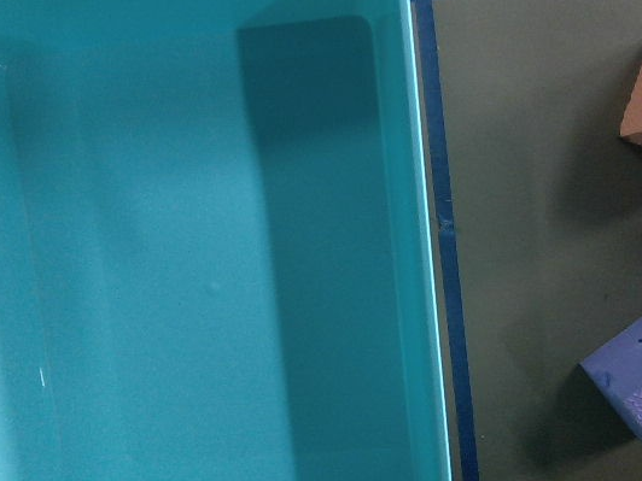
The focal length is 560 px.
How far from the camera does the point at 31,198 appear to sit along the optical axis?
0.34m

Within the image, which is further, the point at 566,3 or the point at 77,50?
the point at 77,50

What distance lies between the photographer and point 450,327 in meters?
0.34

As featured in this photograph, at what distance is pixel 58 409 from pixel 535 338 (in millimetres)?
297

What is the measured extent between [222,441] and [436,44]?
271 mm

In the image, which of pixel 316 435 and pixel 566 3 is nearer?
pixel 566 3

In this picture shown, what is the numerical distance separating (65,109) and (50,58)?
0.03 m

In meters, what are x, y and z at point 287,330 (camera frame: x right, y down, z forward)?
(-0.020, 0.055, 0.341)

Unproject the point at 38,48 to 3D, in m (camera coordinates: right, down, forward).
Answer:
(-0.163, -0.111, 0.326)

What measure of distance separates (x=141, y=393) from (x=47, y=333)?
69 mm

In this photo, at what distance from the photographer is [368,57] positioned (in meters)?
0.32

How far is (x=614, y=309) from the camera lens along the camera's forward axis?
327 millimetres

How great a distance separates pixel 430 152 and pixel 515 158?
4.9cm

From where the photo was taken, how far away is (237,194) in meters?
0.33

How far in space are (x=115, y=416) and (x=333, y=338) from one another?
14.6 cm

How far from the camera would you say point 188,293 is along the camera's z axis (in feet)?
1.12

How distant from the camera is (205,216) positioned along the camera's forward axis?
33.7cm

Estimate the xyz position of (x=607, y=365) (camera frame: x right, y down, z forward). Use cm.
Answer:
(16.1, 7.0, 31.2)

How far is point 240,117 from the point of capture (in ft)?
1.08

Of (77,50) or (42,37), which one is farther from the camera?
(77,50)

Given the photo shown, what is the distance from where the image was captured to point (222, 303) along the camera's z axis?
13.46 inches
